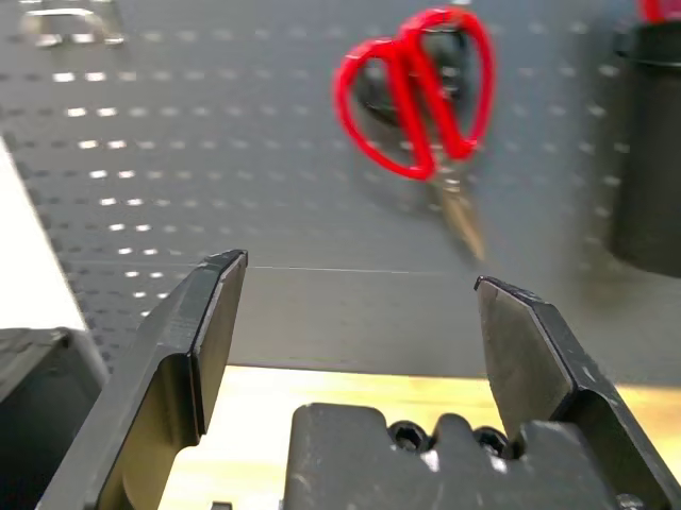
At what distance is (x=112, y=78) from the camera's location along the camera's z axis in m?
0.286

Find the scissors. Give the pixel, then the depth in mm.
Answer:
[420,101], 252 mm

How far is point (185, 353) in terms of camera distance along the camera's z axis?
2.95 inches

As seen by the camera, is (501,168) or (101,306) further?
(101,306)

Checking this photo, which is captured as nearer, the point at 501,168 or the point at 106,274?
the point at 501,168

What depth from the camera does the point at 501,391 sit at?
0.103m

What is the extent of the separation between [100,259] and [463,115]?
0.333 metres

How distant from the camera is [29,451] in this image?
0.536m

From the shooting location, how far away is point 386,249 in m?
0.332

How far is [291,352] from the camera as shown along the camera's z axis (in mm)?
412

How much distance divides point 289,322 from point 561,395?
324 mm

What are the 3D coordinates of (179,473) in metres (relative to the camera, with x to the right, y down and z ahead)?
(-0.130, 0.178, 0.344)

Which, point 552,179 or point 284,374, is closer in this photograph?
point 552,179

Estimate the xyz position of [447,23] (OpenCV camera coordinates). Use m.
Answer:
(0.061, -0.130, 0.227)

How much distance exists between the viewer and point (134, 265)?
0.377 meters

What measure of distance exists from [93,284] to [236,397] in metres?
0.177

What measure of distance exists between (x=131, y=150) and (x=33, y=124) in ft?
0.252

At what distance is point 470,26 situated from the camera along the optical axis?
0.743ft
